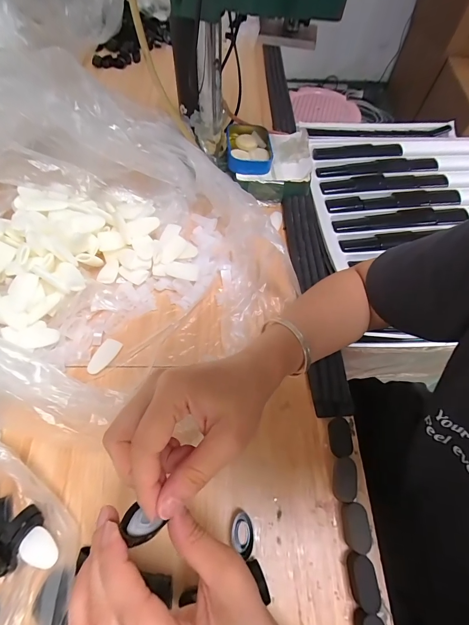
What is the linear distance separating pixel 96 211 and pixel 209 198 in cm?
15.7

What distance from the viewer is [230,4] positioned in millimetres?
335

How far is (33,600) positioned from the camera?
0.841 ft

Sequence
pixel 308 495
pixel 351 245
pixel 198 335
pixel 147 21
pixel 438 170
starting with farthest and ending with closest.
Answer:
pixel 147 21 → pixel 438 170 → pixel 351 245 → pixel 198 335 → pixel 308 495

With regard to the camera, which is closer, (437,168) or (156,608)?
(156,608)

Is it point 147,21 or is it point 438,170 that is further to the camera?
point 147,21

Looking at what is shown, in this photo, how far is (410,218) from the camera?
0.53 m

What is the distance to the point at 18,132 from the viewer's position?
38.2 cm

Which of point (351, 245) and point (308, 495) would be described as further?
point (351, 245)

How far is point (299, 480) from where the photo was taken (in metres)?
0.31

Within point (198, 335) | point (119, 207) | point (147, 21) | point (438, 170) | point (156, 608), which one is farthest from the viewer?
point (147, 21)

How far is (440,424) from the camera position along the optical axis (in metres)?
0.26

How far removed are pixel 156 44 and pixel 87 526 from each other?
0.95m

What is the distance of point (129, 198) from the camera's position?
16.56 inches

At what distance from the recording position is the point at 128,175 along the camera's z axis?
405 millimetres

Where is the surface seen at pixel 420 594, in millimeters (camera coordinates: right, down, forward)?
(200, 302, 338)

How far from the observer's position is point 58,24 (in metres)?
0.62

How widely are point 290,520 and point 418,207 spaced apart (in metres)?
0.54

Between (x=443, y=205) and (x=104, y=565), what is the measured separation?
678mm

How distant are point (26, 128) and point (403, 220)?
0.58 m

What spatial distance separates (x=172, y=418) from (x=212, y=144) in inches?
17.06

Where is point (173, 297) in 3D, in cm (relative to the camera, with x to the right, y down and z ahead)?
(-8.0, -1.9, 40.0)

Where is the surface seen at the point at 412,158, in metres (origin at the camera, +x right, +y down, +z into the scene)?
(0.359, -0.312, 0.609)
